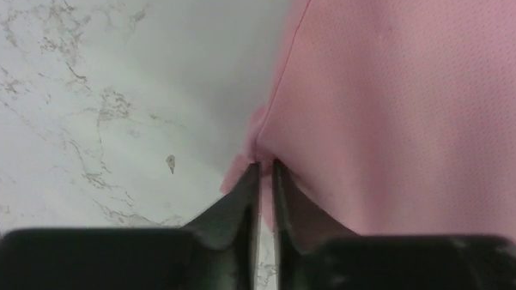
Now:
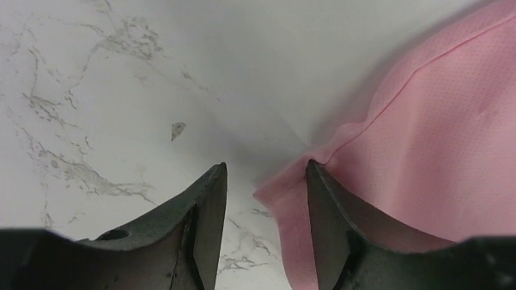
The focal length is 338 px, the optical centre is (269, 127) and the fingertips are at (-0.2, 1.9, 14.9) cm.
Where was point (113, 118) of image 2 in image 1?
[132, 171]
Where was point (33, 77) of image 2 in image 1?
[80, 160]
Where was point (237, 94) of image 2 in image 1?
[191, 115]
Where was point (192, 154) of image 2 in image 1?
[190, 178]
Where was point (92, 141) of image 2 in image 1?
[131, 194]
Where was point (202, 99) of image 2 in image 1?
[172, 131]
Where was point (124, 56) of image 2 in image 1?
[114, 121]
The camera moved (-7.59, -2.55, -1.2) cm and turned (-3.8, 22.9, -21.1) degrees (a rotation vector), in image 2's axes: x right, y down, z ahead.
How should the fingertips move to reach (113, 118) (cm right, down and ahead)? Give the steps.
In image 1: (132, 171)
Lens distortion: small
With the camera's turn undone = (132, 171) rotated by (3.8, -22.9, 21.1) degrees = (-70, 60)
Shift in x = -70 - 113 = -183 px
Pixels from centre = -70 - 269 = -339 px
Depth = (focal length * move right - pixels from centre * move ahead) / shift = (338 * (-7.59) - (-339) * (-1.2)) / (-183) = (-2565.42 - 406.8) / (-183) = -2972.22 / (-183) = 16.2 cm
Right of the camera = (x - centre x) * depth / focal length = (113 - 269) * 16.2 / 338 = -7.5 cm
Down from the camera = (y - centre y) * depth / focal length = (118 - 127) * 16.2 / 338 = -0.4 cm
From the fingertips = (right, down, depth) - fingertips = (-7.5, -0.4, 16.2) - (-0.2, 1.9, 14.9) = (-7.3, -2.3, 1.3) cm
Would closing now pinch that exact spot? no
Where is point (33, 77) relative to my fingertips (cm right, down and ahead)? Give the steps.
In image 1: (80, 160)
Lens distortion: small
With the camera's turn undone = (80, 160) rotated by (3.8, -22.9, 21.1) degrees = (-157, 15)
Shift in x = -157 - 33 = -190 px
Pixels from centre = -157 - 269 = -426 px
Depth = (focal length * move right - pixels from centre * move ahead) / shift = (338 * (-7.59) - (-426) * (-1.2)) / (-190) = (-2565.42 - 511.2) / (-190) = -3076.62 / (-190) = 16.2 cm
Right of the camera = (x - centre x) * depth / focal length = (33 - 269) * 16.2 / 338 = -11.3 cm
Down from the camera = (y - centre y) * depth / focal length = (77 - 127) * 16.2 / 338 = -2.4 cm
From the fingertips = (right, down, depth) - fingertips = (-11.3, -2.4, 16.2) - (-0.2, 1.9, 14.9) = (-11.1, -4.3, 1.3) cm
Would closing now pinch that exact spot? no
